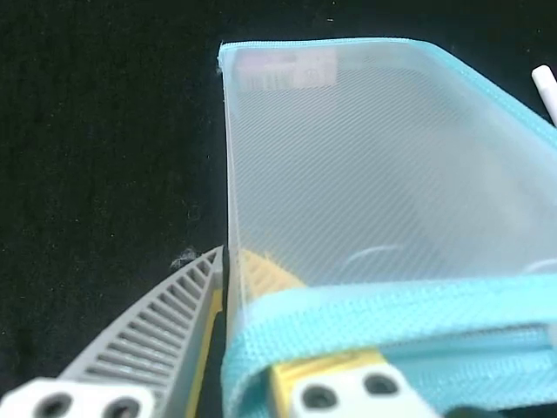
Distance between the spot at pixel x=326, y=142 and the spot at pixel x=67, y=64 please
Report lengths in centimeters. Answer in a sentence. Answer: A straight line from the spot at pixel x=326, y=142 to the spot at pixel x=67, y=64 would be 16.5cm long.
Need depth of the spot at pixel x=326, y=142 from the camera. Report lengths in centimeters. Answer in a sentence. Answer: The distance between the lens and the spot at pixel x=326, y=142 is 22.1cm.
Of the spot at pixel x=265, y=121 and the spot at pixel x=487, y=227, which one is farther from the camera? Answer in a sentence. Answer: Of the spot at pixel x=487, y=227 and the spot at pixel x=265, y=121, the one farther from the camera is the spot at pixel x=265, y=121.
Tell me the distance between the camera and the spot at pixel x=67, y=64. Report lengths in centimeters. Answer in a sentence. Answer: The z-distance from the camera to the spot at pixel x=67, y=64 is 24.3cm.
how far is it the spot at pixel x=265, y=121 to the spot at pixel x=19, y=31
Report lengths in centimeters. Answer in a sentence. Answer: The vector from the spot at pixel x=265, y=121 to the spot at pixel x=19, y=31 has a length of 16.3cm.
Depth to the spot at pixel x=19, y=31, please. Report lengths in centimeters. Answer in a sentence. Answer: The depth of the spot at pixel x=19, y=31 is 24.3cm.
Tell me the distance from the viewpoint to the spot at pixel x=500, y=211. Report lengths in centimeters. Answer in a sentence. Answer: The spot at pixel x=500, y=211 appears at a camera distance of 19.7cm.
